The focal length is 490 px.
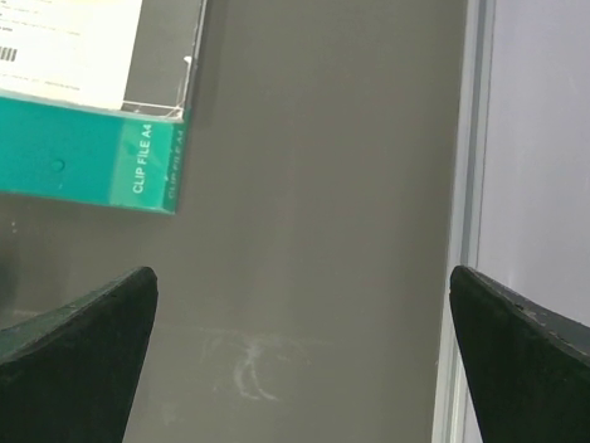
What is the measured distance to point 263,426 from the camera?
0.385 meters

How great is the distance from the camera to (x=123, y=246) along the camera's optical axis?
37.4 cm

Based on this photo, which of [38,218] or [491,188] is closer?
[38,218]

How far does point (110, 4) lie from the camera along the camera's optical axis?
367mm

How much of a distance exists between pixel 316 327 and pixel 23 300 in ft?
0.712

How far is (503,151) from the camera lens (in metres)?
0.456

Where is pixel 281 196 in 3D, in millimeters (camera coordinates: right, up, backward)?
(-11, 20, -403)

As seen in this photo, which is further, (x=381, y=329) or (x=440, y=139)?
(x=440, y=139)

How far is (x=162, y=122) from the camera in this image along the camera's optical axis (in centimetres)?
37.1

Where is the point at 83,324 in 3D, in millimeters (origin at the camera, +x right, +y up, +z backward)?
(-44, -21, -104)

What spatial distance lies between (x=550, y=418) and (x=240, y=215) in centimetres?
32.2

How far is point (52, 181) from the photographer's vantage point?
1.148 ft

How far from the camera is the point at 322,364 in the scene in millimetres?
399

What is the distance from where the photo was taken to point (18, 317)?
355 mm

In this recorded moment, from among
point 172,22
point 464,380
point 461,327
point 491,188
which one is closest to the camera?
point 461,327

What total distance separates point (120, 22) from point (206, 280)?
8.04 inches

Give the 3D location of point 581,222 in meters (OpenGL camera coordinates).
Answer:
(0.213, -0.001, -0.355)

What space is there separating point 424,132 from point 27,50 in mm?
321

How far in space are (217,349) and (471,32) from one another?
1.220 feet

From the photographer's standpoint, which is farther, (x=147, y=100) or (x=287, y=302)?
(x=287, y=302)

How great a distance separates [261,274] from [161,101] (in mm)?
152

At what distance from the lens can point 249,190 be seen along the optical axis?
15.65 inches

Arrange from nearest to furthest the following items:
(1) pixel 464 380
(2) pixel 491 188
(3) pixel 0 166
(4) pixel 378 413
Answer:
(3) pixel 0 166
(4) pixel 378 413
(1) pixel 464 380
(2) pixel 491 188
